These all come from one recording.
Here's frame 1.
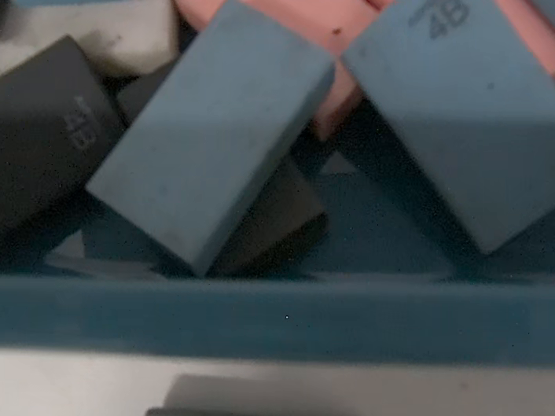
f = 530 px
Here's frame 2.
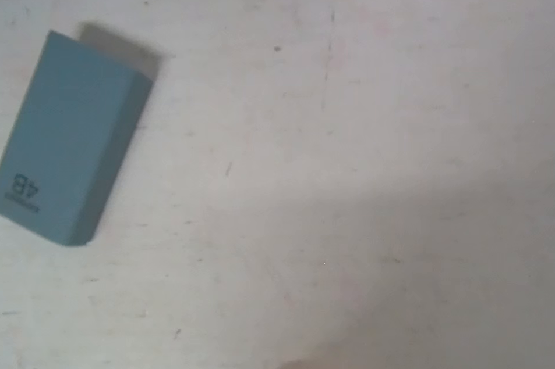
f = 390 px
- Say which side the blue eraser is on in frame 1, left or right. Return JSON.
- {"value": "right"}
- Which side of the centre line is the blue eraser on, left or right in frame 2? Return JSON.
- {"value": "left"}
